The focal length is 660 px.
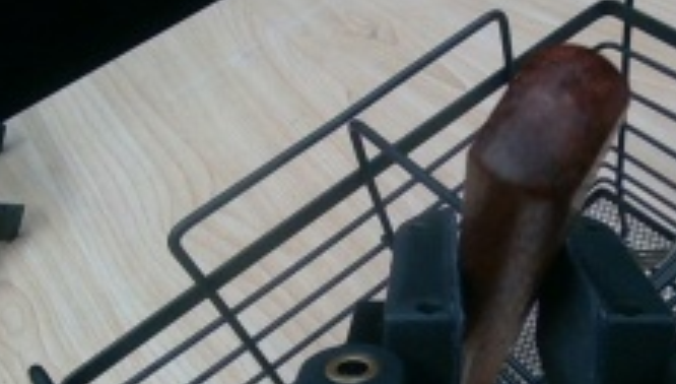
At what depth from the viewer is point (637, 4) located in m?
0.406

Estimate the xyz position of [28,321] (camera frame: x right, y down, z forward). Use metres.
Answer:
(-0.163, 0.070, 0.376)

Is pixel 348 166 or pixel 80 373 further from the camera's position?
pixel 348 166

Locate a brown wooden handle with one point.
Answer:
(531,199)

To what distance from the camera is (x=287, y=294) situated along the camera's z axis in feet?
1.104

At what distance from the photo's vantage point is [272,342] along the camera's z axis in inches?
12.62

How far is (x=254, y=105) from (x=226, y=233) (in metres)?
0.105

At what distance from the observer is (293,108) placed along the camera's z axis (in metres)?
0.433

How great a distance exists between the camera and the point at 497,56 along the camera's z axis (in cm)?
41.0

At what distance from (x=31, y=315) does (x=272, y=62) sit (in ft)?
0.715

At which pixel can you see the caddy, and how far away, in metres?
(430, 269), 0.083 metres

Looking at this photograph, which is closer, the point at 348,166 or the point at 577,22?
the point at 577,22

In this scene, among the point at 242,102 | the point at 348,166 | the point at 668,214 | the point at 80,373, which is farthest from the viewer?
the point at 242,102

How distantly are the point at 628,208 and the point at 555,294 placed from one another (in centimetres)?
23.4

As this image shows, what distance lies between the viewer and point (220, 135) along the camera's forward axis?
43.5 centimetres

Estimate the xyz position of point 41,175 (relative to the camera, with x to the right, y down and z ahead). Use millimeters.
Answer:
(-189, -10, 461)

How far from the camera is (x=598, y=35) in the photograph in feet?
1.314

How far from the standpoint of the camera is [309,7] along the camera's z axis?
0.508 m

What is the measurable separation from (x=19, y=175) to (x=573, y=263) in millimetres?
451
